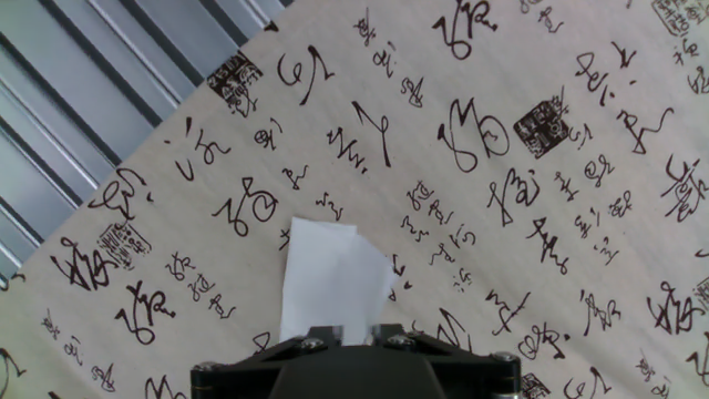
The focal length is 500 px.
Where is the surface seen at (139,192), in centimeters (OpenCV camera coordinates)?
(-14.9, -1.0, 34.0)

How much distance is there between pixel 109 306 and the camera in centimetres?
35.2

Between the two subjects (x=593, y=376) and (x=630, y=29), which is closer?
(x=630, y=29)

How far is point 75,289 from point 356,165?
213 mm

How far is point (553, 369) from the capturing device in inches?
14.61

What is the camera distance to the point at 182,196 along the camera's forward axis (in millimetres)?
342

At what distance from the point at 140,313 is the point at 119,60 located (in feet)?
0.567

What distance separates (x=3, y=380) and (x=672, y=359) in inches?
19.14

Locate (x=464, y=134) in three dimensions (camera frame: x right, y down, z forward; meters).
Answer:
(0.073, -0.050, 0.345)

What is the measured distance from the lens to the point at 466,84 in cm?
34.0

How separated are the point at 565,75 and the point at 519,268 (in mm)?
137

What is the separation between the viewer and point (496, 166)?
1.145ft

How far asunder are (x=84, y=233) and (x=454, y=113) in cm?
26.6

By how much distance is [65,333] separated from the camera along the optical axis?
1.153ft

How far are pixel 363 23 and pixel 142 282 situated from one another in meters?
0.233

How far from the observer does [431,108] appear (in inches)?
13.44

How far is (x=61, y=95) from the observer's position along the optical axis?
33.5 centimetres

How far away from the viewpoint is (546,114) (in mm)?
346

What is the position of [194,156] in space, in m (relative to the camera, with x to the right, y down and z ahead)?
(-0.111, -0.034, 0.339)

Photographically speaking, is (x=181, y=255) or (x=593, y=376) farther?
(x=593, y=376)

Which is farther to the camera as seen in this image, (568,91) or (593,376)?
(593,376)
